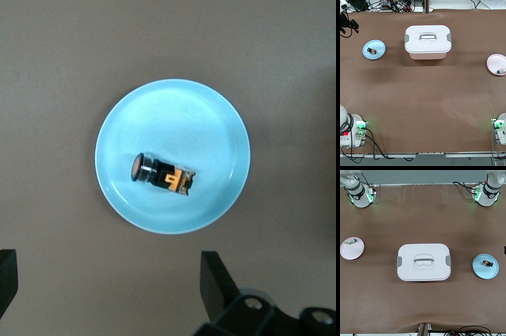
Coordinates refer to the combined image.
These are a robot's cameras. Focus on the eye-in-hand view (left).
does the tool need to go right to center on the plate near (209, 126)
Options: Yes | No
Yes
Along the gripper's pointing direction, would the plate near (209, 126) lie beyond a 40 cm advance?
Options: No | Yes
No
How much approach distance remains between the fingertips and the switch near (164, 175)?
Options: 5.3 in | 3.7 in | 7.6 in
7.6 in
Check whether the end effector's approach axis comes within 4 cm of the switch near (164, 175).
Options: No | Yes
No
